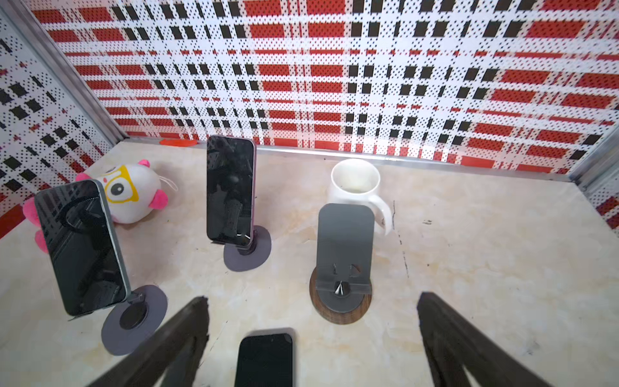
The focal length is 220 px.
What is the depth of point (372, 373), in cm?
26.3
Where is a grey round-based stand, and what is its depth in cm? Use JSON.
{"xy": [239, 260], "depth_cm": 36.6}
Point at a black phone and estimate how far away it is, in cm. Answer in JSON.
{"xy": [265, 363], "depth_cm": 26.9}
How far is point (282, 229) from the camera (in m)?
0.401
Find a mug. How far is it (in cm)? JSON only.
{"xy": [355, 176], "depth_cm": 39.7}
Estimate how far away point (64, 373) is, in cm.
27.9
